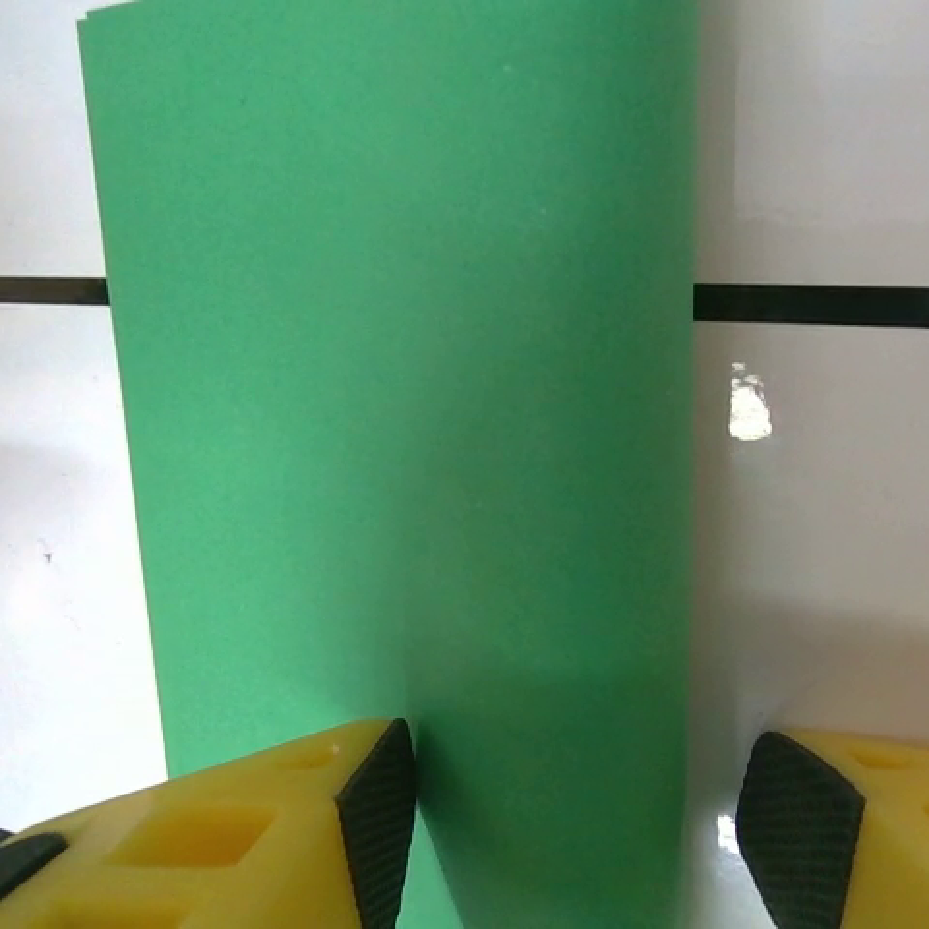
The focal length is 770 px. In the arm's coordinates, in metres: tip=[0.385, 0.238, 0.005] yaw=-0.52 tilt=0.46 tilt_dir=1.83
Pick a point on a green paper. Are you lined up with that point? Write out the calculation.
Green paper: at (397, 221)
Going straight down, the gripper lands at: (596, 754)
Gap right in the picture ~ -0.016 m
Gap up in the picture ~ 0.062 m
Picture right, in the arm's axes = (cos(yaw), sin(yaw)) = (cos(-0.52), sin(-0.52)) = (0.868, -0.497)
Picture up, in the arm's axes = (-sin(yaw), cos(yaw)) = (0.497, 0.868)
Move = gap right * picture right + gap up * picture up = -0.016 * (0.868, -0.497) + 0.062 * (0.497, 0.868) = (0.017, 0.062) m
New position = tip + move = (0.385, 0.238) + (0.017, 0.062) = (0.402, 0.300) m
Distance to move = sqrt(0.017**2 + 0.062**2) = 0.064 m
Lined up (within 0.02 m)? 0.064 >= 0.02, so no
